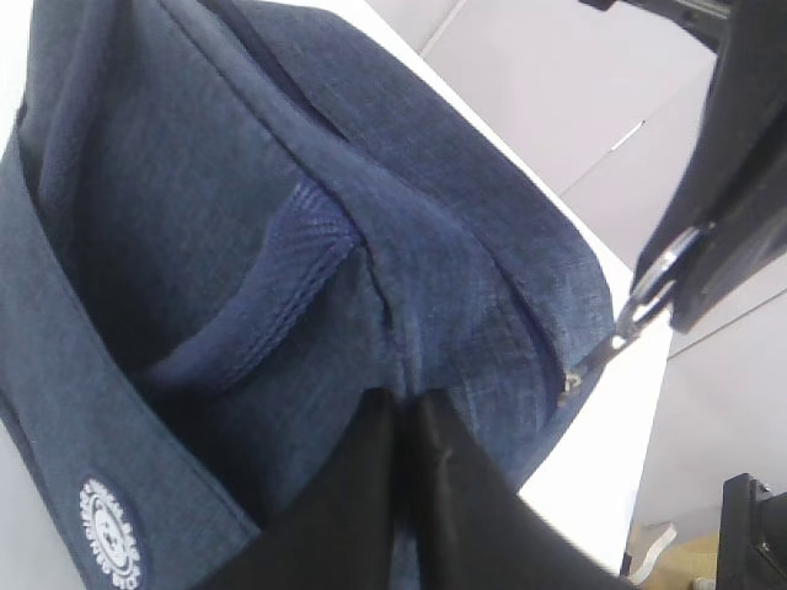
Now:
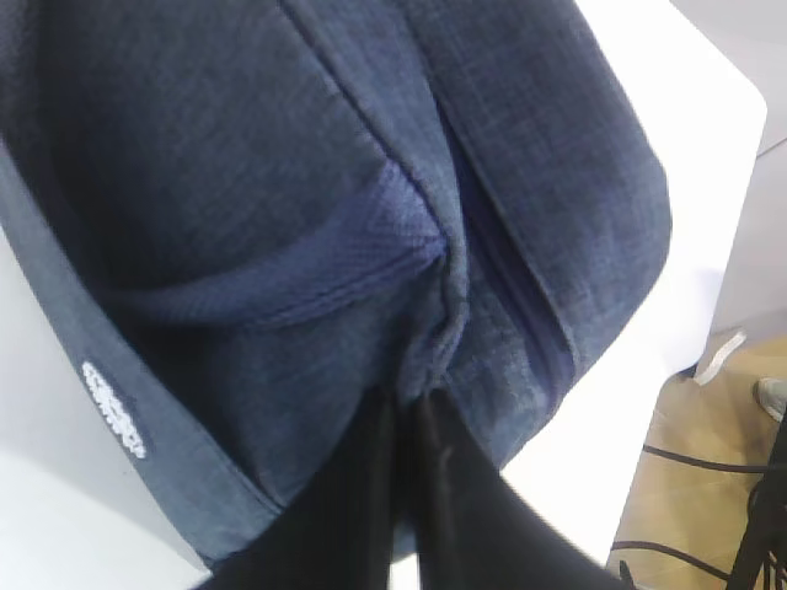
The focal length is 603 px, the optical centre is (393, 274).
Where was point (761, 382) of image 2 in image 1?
[696, 581]
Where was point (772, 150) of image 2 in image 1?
[681, 355]
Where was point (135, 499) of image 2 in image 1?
out of view
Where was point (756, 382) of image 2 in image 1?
[691, 581]
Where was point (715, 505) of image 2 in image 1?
out of view
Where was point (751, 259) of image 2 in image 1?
[672, 457]
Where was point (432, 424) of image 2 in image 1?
on the gripper
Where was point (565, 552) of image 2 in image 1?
on the gripper
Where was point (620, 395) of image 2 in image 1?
out of view
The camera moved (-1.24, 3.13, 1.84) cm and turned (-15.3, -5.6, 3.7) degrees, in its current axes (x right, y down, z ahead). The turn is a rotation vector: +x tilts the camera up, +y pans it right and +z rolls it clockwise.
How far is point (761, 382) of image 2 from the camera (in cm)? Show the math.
Match in image 1: (696, 581)
Lens distortion: small
Without the rotation = (696, 581) rotated by (15.3, 5.6, -3.7) degrees = (756, 389)
Parallax in y = 389 − 382 = 7 px, too small to triangulate
Depth ≈ 240.2 cm
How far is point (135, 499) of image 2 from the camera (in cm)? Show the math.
Match in image 1: out of view, so can't triangulate
Depth ≈ 23.3 cm
